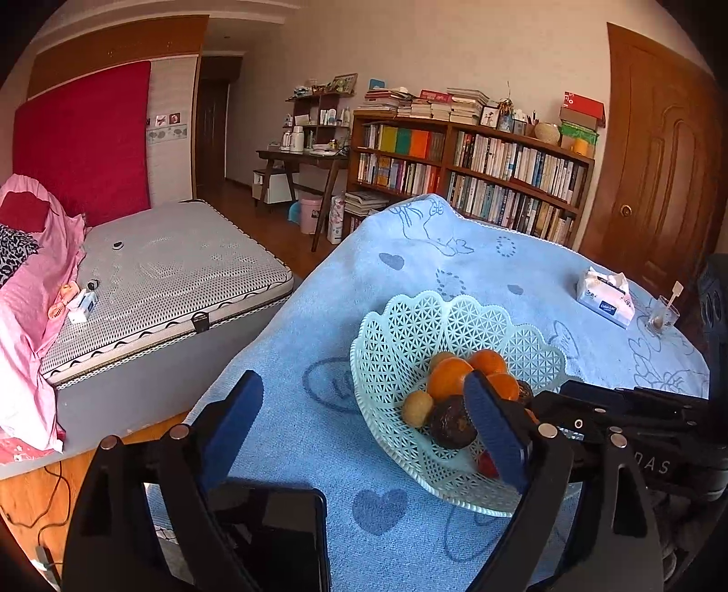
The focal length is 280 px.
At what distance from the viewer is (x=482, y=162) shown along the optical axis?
132.6 cm

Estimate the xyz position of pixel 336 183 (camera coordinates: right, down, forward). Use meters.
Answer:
(-0.205, -0.959, 2.201)

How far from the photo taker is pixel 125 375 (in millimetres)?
662

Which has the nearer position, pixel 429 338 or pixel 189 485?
pixel 189 485

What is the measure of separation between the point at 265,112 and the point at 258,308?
3442 millimetres

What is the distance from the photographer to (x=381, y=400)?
0.637ft

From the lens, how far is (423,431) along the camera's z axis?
7.60 inches

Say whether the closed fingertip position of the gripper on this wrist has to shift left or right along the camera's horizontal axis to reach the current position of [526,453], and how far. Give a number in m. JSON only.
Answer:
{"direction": "right", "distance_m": 0.048}

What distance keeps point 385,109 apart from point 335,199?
0.813 m

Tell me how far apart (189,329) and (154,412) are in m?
0.403

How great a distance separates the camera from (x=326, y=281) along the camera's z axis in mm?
296

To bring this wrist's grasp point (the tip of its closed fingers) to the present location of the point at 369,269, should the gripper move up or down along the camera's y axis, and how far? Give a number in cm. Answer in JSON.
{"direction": "up", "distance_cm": 6.7}

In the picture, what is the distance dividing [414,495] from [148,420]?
112.6 centimetres

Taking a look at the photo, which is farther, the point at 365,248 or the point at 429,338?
the point at 365,248

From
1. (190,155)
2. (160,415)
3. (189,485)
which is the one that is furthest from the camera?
(190,155)

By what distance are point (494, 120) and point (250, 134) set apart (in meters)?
3.767

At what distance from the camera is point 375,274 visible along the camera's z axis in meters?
0.301

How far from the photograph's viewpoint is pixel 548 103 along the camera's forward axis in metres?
0.931

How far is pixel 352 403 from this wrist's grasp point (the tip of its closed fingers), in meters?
0.067

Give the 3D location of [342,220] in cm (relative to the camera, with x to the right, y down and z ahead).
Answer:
(-14.6, -61.2, 214.2)

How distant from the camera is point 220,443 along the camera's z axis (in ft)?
0.234

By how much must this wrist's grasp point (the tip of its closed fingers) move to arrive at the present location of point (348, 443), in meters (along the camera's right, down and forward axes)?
(-0.008, 0.061, 0.037)

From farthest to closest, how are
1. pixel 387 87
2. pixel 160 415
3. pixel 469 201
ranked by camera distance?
pixel 387 87 > pixel 469 201 > pixel 160 415

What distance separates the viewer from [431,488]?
110mm

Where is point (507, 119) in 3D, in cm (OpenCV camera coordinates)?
(77.6, -94.5, 111.2)

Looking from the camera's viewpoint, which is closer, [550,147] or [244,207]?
[550,147]

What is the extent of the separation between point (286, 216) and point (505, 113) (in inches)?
93.06
